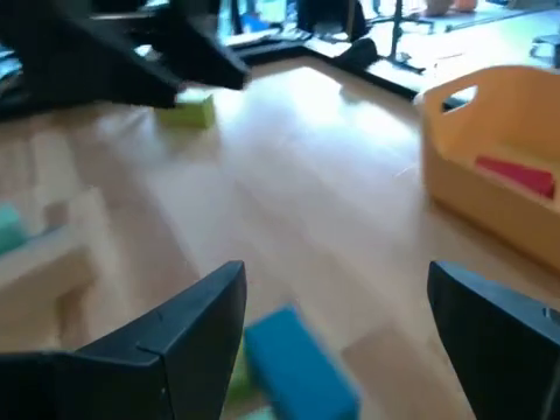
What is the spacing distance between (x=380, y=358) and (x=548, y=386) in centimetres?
15.6

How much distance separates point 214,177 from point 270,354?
212 millimetres

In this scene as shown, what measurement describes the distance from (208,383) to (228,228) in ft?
0.73

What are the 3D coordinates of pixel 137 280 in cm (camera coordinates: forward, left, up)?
(26.3, 9.5, -4.7)

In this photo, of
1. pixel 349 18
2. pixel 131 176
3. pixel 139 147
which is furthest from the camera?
pixel 349 18

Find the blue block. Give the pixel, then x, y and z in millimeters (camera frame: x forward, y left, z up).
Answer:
(293,363), at (174, -7, -70)

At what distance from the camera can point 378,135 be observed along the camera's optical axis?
0.41m

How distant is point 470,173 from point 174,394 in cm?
24.5

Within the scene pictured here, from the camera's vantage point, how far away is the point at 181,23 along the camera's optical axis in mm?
230

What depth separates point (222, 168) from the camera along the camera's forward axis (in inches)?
14.61

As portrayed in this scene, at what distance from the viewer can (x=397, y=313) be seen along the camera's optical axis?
0.23 m

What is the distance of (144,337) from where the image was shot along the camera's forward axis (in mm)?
66

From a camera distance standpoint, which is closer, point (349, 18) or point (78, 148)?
point (78, 148)

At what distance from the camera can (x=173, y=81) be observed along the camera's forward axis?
0.18 m

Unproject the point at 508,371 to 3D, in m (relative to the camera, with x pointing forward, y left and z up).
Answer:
(0.068, -0.043, -0.030)

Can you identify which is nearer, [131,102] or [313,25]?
[131,102]

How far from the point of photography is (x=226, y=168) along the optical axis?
37.1 cm

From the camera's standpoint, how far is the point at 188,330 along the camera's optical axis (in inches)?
2.73
